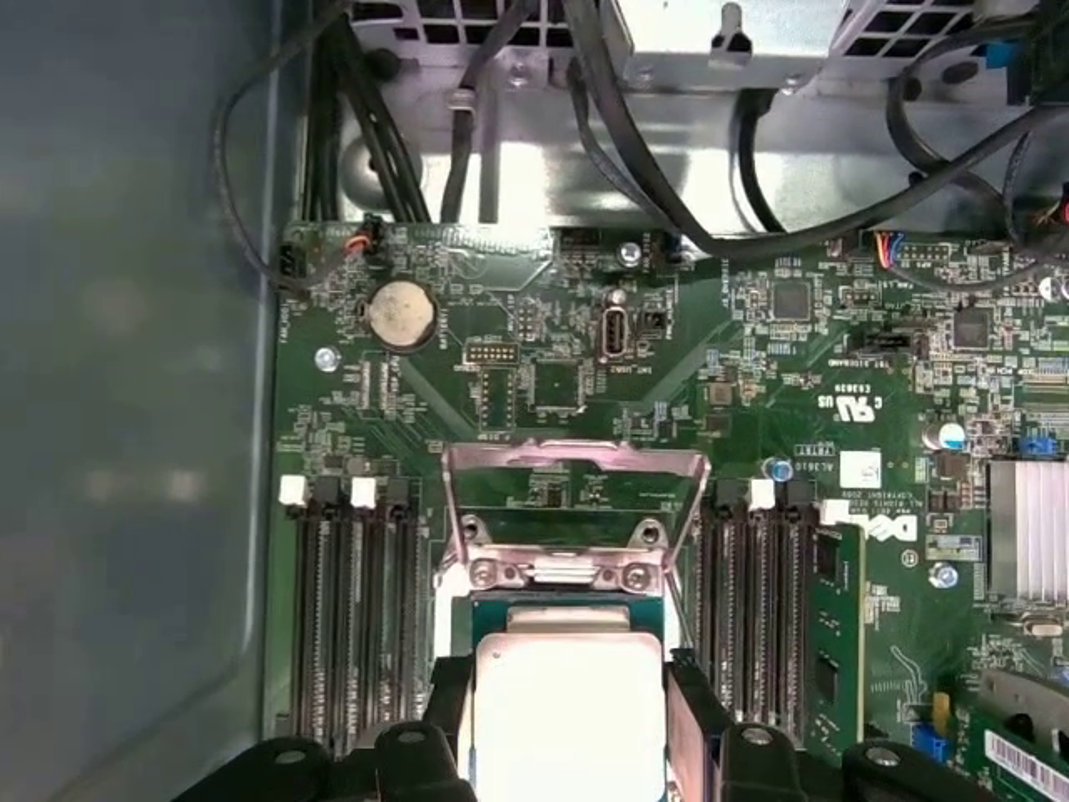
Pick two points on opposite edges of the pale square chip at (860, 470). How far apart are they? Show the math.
True size ~ 1.3 cm
Edges: (839, 470), (881, 470)
Size in pixels = 881 - 839 = 42 px
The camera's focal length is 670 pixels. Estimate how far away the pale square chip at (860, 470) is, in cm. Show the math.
Depth = focal length * true size / size in pixels = 670 * 1.3 / 42 = 20.7 cm
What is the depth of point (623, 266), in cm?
21.1
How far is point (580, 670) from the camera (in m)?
0.147
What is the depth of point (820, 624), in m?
0.192
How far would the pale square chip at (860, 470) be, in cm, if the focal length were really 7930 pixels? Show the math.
Depth = focal length * true size / size in pixels = 7930 * 1.3 / 42 = 245.5 cm
